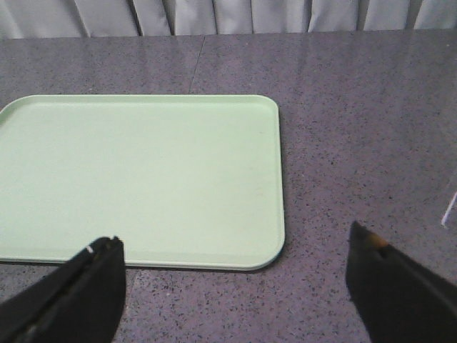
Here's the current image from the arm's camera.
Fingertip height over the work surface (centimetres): 17.0
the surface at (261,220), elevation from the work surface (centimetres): 0.0
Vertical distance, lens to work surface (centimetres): 27.2
